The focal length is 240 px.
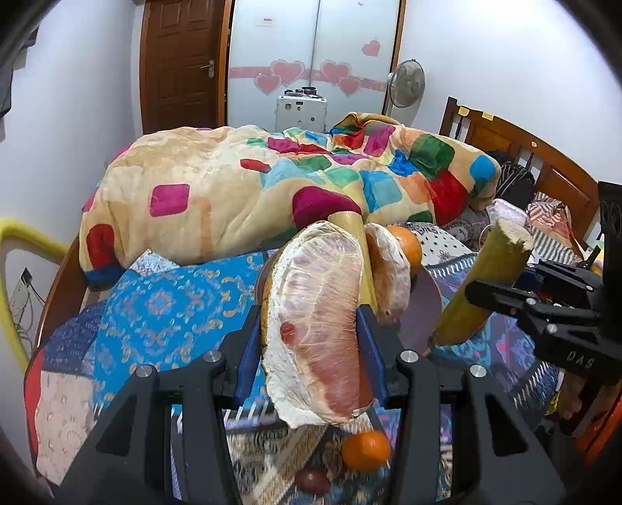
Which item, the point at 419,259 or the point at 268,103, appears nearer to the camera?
the point at 419,259

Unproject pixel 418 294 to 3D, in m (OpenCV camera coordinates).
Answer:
(0.119, 0.049, 0.244)

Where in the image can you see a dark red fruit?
(313, 482)

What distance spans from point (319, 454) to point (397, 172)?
27.80 inches

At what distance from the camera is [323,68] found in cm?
158.0

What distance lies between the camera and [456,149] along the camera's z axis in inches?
23.33

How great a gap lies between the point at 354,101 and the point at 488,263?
7.190ft

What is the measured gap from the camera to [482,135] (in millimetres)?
1093

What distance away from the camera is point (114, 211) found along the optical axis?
412 millimetres

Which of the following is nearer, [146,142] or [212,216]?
[212,216]

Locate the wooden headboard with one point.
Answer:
(544,163)

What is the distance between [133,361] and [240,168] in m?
0.47

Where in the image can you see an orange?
[406, 243]

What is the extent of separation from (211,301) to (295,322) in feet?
0.55

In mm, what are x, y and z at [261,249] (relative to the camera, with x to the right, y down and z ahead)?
(-98, -3, 460)

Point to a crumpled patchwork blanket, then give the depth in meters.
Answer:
[272,183], 0.474 meters

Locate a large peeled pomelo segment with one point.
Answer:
(319, 323)

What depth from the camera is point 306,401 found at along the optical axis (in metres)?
0.09

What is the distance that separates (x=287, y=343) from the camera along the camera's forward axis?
9.8cm

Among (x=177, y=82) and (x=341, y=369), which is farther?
(x=177, y=82)

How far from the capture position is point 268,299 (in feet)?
0.35

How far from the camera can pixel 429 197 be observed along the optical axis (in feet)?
1.95
